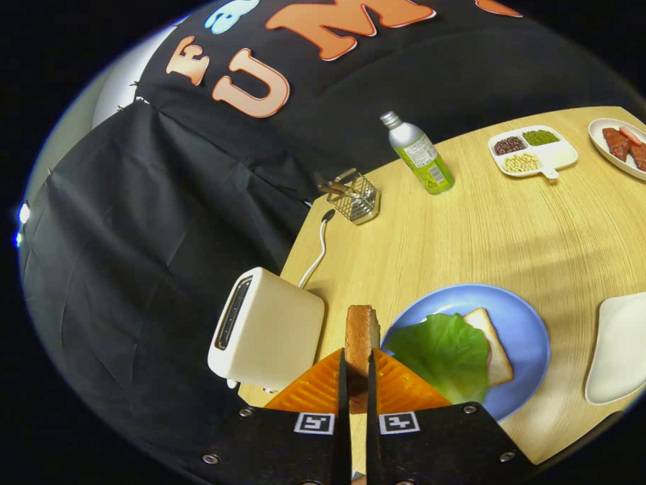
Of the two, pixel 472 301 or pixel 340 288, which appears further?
pixel 340 288

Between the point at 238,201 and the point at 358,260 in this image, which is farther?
the point at 238,201

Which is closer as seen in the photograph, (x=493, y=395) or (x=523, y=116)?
(x=493, y=395)

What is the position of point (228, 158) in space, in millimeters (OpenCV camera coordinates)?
(-468, -460, 1001)

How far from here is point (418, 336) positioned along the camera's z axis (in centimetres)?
23.9

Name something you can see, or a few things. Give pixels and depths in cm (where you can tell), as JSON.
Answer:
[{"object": "blue plate", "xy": [523, 325], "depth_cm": 15.8}, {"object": "bottle", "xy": [422, 160], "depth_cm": 35.4}, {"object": "white tray", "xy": [629, 345]}, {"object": "wire basket", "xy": [358, 198]}, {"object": "leafy greens", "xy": [445, 351], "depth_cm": 19.8}, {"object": "toaster", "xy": [267, 331], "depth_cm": 33.5}]

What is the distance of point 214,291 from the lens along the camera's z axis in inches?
36.63

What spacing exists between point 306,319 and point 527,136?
0.596 meters

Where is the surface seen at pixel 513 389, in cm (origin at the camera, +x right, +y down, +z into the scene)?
(18.0, 16.5, 12.4)

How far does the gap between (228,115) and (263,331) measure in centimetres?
95.0

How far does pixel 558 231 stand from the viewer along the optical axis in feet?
0.609

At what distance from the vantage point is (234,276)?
3.285 ft

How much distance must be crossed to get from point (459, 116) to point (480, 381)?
67.9 cm

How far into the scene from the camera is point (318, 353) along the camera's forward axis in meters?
0.384

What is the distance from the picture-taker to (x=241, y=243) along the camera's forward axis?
3.464 feet

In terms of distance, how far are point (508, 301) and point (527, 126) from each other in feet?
1.596

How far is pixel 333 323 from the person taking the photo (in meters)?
0.412

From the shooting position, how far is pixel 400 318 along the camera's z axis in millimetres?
275
